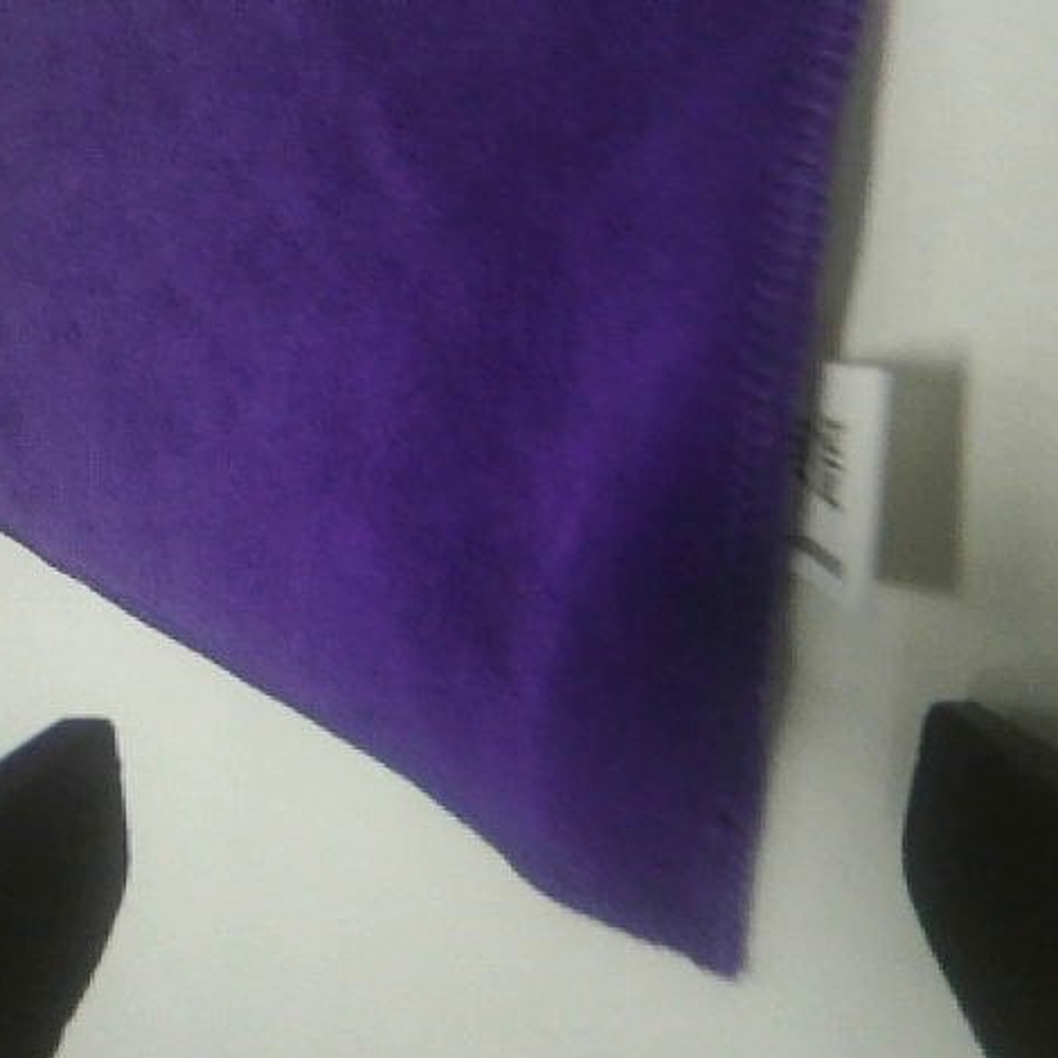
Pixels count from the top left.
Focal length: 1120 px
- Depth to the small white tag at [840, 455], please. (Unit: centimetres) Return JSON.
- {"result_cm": 11.1}
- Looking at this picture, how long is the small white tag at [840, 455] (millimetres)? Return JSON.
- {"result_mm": 24}
